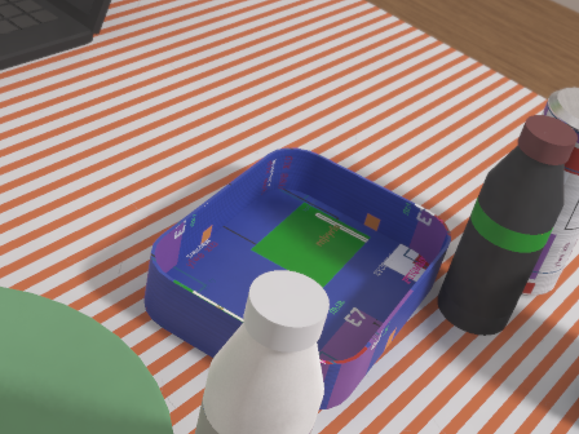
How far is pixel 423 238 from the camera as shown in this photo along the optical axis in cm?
61.2

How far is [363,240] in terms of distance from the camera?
619mm

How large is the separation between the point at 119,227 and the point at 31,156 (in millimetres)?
88

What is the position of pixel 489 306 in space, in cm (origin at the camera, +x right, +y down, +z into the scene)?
(12.0, 5.4, 55.8)

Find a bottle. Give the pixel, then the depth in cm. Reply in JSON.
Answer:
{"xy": [257, 407], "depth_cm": 35.0}

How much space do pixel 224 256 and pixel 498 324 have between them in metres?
0.174

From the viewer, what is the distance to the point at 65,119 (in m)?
0.664

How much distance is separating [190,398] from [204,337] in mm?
36

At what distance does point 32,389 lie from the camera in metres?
0.469

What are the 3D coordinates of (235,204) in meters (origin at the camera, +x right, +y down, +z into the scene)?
(-0.034, -0.008, 0.603)

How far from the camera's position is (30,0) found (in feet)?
2.492

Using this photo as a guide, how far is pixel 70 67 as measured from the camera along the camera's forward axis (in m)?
0.718

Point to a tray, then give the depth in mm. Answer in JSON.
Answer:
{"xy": [309, 238], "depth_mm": 609}

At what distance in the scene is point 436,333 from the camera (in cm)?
56.6

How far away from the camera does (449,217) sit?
0.665 meters
